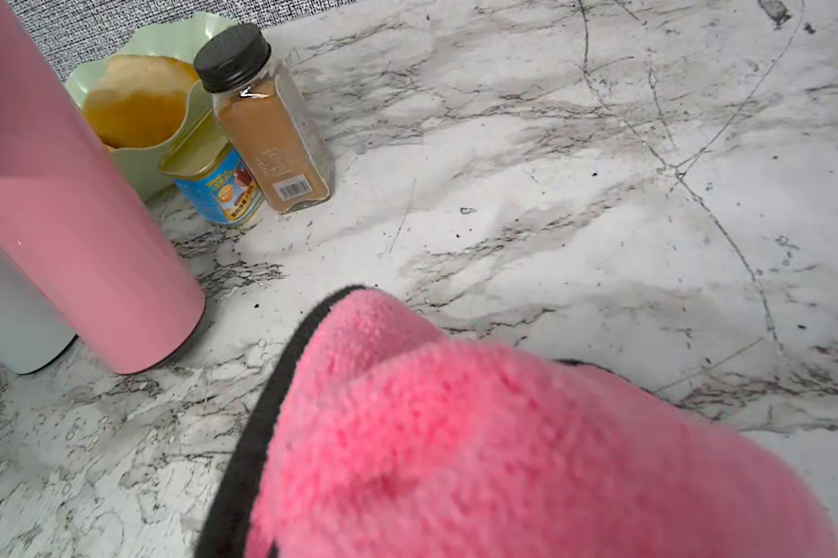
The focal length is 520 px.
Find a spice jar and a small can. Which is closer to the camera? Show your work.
Spice jar: at (262, 113), depth: about 29.7 cm
Small can: at (204, 166), depth: about 33.8 cm
Compare the depths: 29.7 < 33.8
Answer: spice jar
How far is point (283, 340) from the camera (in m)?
0.288
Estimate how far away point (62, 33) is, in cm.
72.7
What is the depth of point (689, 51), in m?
0.303
